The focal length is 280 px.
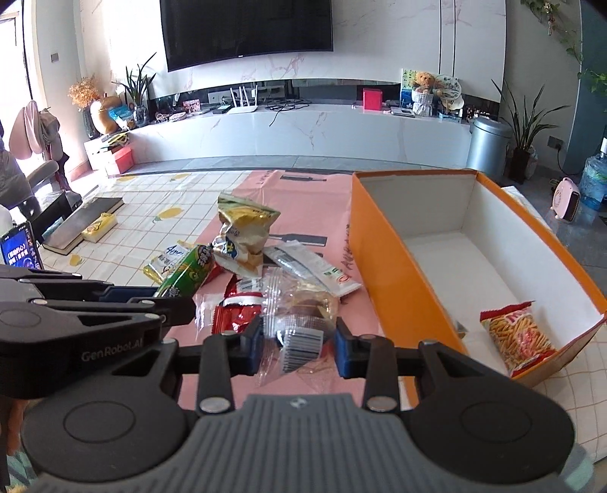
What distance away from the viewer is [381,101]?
5.218 ft

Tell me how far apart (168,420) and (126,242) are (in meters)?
0.519

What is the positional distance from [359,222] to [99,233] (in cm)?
50.4

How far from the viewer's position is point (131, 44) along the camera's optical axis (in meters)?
1.511

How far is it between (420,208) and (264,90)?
1.805m

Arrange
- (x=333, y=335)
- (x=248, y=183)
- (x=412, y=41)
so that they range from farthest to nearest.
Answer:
(x=412, y=41) → (x=248, y=183) → (x=333, y=335)

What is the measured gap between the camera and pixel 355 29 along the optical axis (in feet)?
4.455

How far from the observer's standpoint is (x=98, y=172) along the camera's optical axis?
6.724ft

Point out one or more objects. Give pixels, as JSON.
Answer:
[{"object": "clear snack packet", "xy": [300, 322]}]

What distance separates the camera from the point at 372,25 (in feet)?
4.305

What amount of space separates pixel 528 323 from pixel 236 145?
6.242 ft

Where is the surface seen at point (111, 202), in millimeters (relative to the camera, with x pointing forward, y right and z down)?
(577, -462, -130)

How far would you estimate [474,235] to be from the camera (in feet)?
1.329

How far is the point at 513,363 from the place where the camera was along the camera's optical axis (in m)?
0.229

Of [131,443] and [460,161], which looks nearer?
[131,443]

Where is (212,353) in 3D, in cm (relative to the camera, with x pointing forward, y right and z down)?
(8.2, -2.7, 3.0)

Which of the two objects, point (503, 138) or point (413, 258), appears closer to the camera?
point (413, 258)

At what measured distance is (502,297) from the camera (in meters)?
0.322
